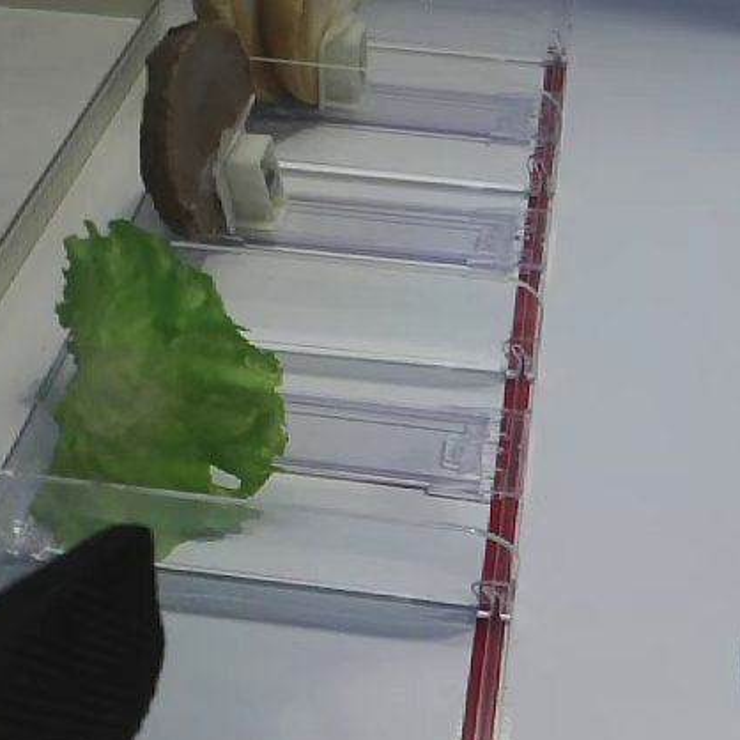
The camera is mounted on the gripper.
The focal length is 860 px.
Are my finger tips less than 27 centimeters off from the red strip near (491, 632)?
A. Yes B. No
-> A
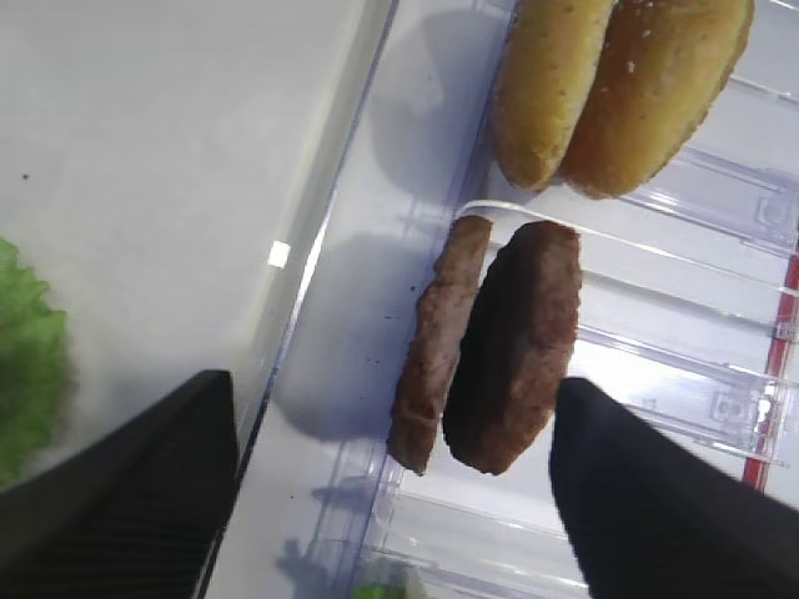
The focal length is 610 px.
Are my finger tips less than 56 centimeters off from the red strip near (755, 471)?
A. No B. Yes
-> B
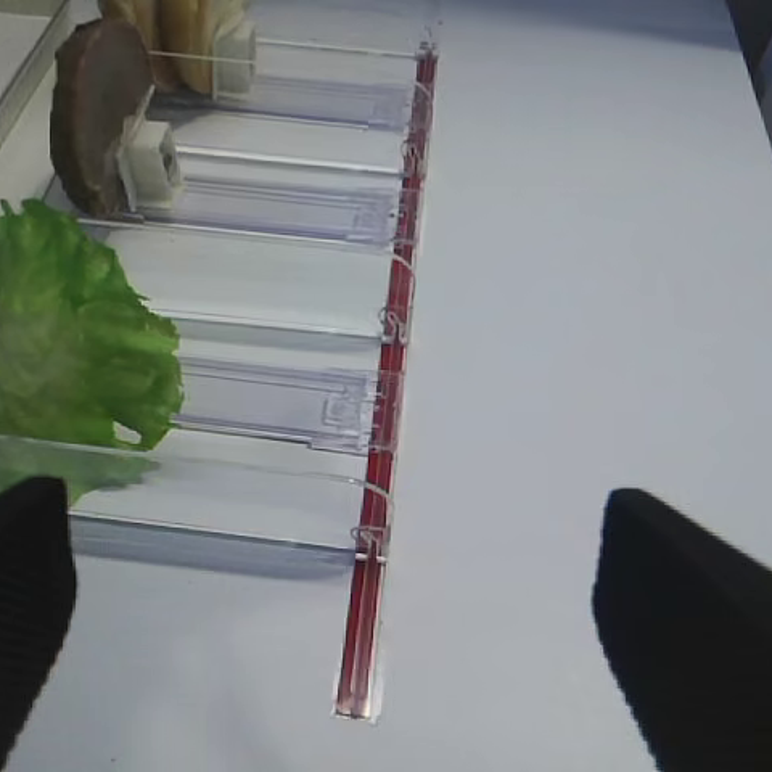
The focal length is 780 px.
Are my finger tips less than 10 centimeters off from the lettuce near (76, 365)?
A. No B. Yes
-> A
